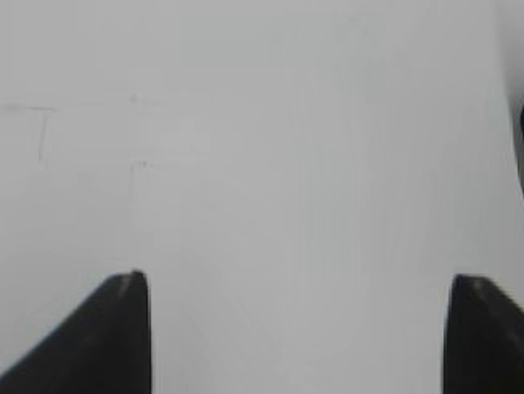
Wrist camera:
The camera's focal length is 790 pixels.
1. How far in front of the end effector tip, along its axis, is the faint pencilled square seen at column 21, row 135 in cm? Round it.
21 centimetres
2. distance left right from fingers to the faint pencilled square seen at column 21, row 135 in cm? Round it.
left 12 centimetres
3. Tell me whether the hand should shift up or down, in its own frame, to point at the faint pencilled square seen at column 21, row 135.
down
